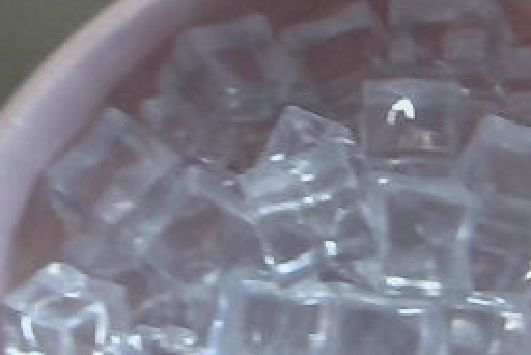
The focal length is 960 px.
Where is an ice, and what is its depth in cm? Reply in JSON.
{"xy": [65, 318], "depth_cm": 22.4}
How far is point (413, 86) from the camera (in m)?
0.226
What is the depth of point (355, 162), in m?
0.226
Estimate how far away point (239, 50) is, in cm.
22.9
